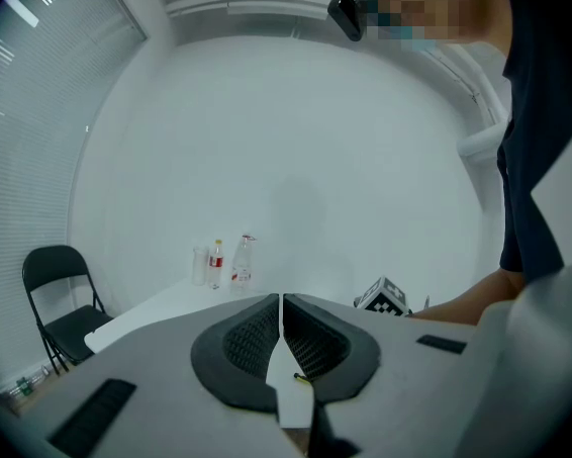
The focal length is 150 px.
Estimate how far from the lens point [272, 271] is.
About 76.1 cm from the camera.

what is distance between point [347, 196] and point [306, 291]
Close to 54.6 cm.

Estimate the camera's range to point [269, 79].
Close to 73.4 cm.

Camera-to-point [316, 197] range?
Point [316, 197] sits about 76.4 cm away.

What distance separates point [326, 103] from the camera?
Roughly 76.0 cm from the viewpoint.

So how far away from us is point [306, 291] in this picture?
77.1 cm or so.

